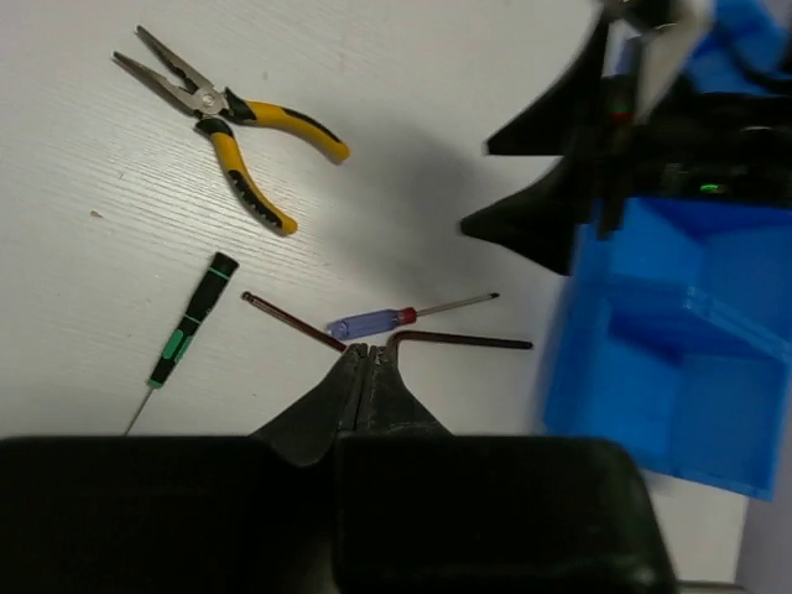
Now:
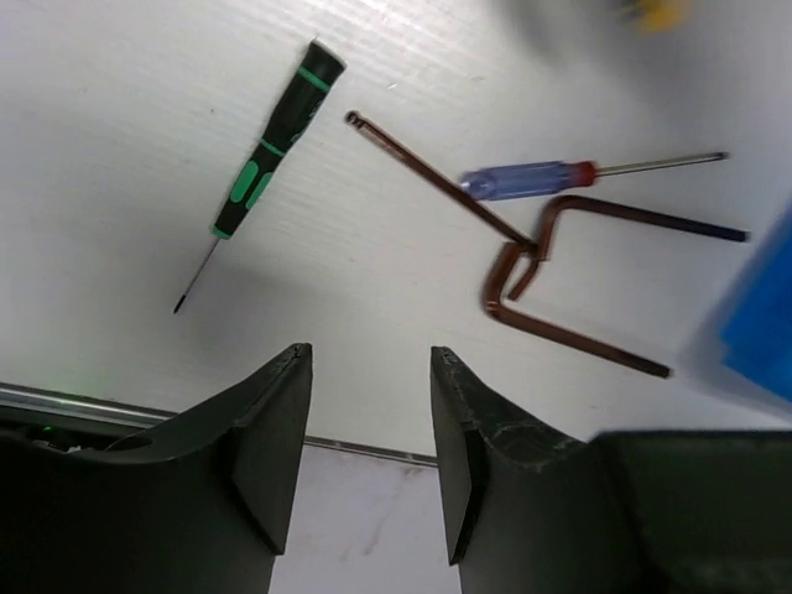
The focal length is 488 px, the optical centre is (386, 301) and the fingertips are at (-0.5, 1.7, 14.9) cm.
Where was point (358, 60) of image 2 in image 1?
[246, 260]
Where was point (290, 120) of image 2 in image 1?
[204, 299]
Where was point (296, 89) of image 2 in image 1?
[208, 280]
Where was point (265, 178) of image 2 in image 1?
[188, 340]
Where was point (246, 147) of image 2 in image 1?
[173, 322]
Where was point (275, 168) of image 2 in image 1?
[194, 333]
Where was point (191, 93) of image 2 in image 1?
[133, 290]
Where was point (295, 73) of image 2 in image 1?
[206, 272]
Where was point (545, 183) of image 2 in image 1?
[382, 324]
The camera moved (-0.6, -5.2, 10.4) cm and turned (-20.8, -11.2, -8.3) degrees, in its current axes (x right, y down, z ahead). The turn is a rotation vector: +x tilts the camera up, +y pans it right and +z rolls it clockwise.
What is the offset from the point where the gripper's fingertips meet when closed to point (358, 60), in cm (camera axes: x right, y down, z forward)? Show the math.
Match in image 1: (246, 260)
Lens distortion: small
With the camera's turn undone = (246, 260) rotated by (20.8, 11.2, 8.3) degrees = (357, 57)
Parallax in y = 57 - 60 = -3 px, too small to triangulate
Estimated depth ≈ 22.2 cm
Right of the camera = (x - centre x) * depth / focal length = (358 - 386) * 22.2 / 488 = -1.3 cm
Down from the camera = (y - centre y) * depth / focal length = (60 - 301) * 22.2 / 488 = -11.0 cm
From the fingertips = (right, down, depth) - fingertips = (-1.3, -11.0, 22.2) - (-0.5, 1.7, 14.9) = (-0.8, -12.7, 7.3) cm
Between the fingers? no
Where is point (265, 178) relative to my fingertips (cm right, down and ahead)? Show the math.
Match in image 1: (188, 340)
Lens distortion: small
With the camera's turn undone = (188, 340) rotated by (20.8, 11.2, 8.3) degrees = (296, 140)
Parallax in y = 140 - 178 = -38 px
Pixels from centre = 140 - 301 = -161 px
Depth = (focal length * move down - pixels from centre * move ahead) / parallax = (488 * (-5.2) - (-161) * 10.4) / (-38) = (-2537.6 - (-1674.4)) / (-38) = -863.2 / (-38) = 22.7 cm
Right of the camera = (x - centre x) * depth / focal length = (265 - 386) * 22.7 / 488 = -5.6 cm
Down from the camera = (y - centre y) * depth / focal length = (178 - 301) * 22.7 / 488 = -5.7 cm
From the fingertips = (right, down, depth) - fingertips = (-5.6, -5.7, 22.7) - (-0.5, 1.7, 14.9) = (-5.1, -7.4, 7.8) cm
Between the fingers? no
